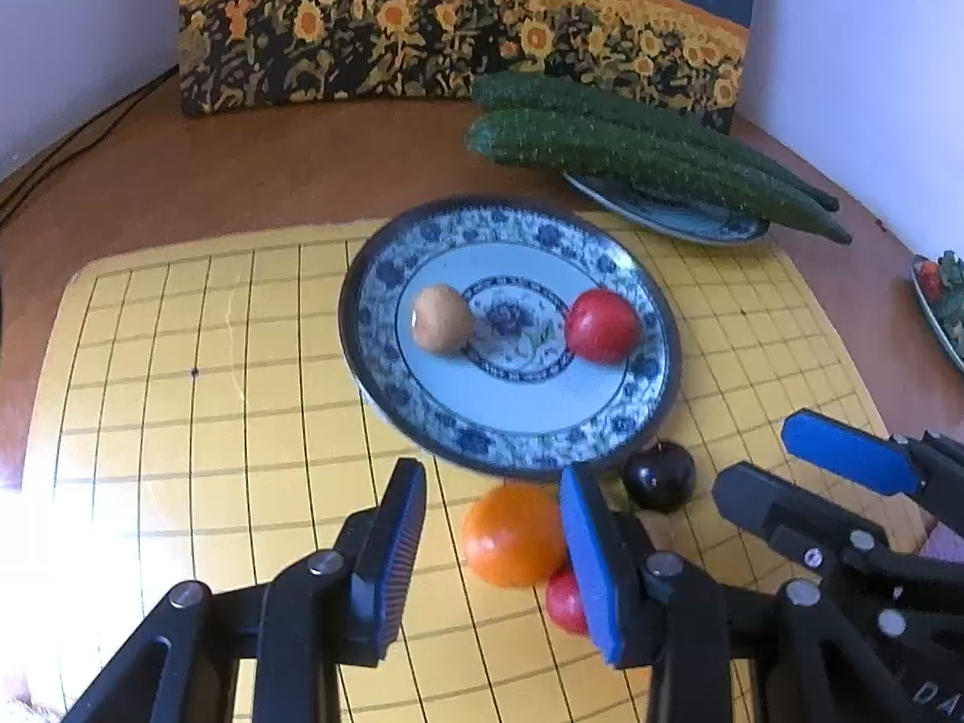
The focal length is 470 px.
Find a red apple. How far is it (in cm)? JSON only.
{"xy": [602, 325], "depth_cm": 18.4}
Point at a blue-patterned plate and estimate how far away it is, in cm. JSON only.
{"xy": [509, 434], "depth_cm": 17.7}
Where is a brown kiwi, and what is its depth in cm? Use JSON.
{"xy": [442, 319], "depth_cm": 17.5}
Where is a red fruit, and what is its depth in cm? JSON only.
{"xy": [565, 601], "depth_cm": 12.8}
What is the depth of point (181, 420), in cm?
15.7
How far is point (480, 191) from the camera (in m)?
0.268
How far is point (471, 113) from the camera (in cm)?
32.3
